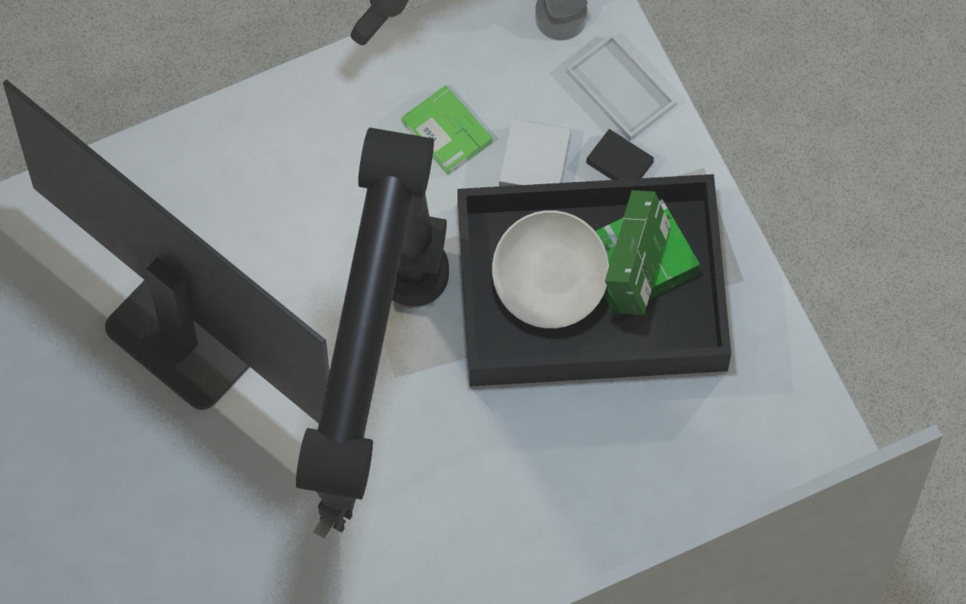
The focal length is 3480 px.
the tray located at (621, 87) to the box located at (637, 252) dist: 0.39 metres
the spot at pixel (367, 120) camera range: 5.53 metres
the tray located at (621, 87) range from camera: 5.55 metres
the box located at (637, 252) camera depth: 5.27 metres
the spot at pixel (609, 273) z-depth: 5.27 metres
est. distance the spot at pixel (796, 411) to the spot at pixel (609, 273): 0.37 metres
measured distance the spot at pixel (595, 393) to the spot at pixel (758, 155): 1.17 metres
